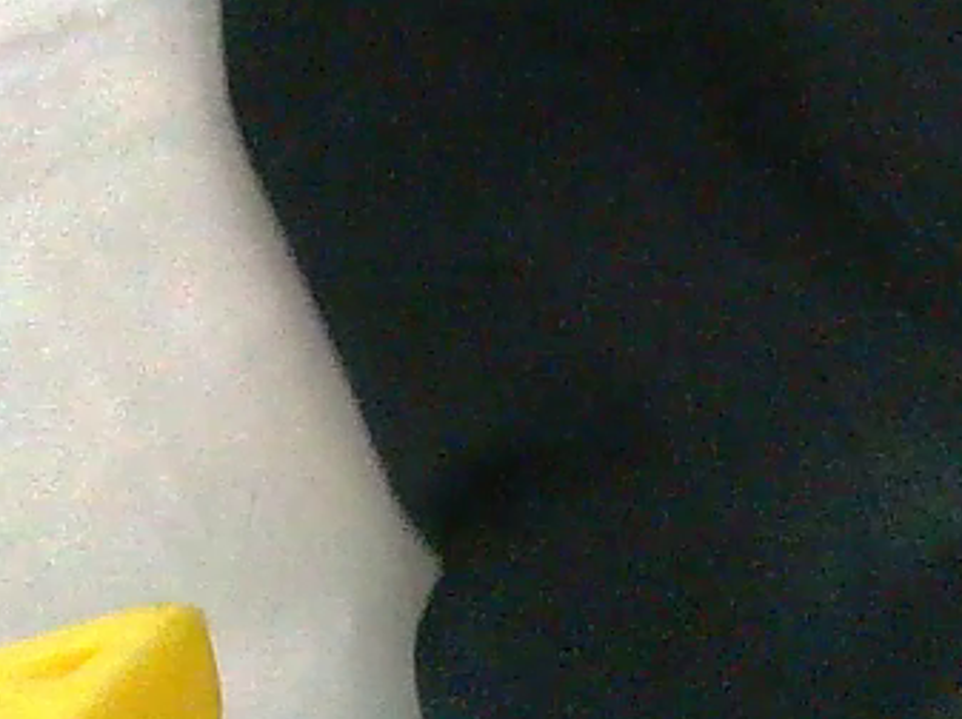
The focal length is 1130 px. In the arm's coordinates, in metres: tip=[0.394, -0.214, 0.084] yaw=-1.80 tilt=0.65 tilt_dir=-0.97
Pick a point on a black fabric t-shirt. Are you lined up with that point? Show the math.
Black fabric t-shirt: at (692, 266)
Spot straight below the gripper: (407, 533)
Gap right in the image: about 0.032 m
Gap up in the image: about 0.032 m
Image right, in the arm's axes = (cos(yaw), sin(yaw)) = (cos(-1.80), sin(-1.80)) = (-0.227, -0.974)
Image up, in the arm's axes = (-sin(yaw), cos(yaw)) = (0.974, -0.227)
Move = gap right * image right + gap up * image up = 0.032 * (-0.227, -0.974) + 0.032 * (0.974, -0.227) = (0.024, -0.038) m
New position = tip + move = (0.394, -0.214) + (0.024, -0.038) = (0.418, -0.252) m
Distance to move = sqrt(0.024^2 + (-0.038)^2) = 0.045 m
Lined up (within 0.02 m)? 0.045 >= 0.02, so no
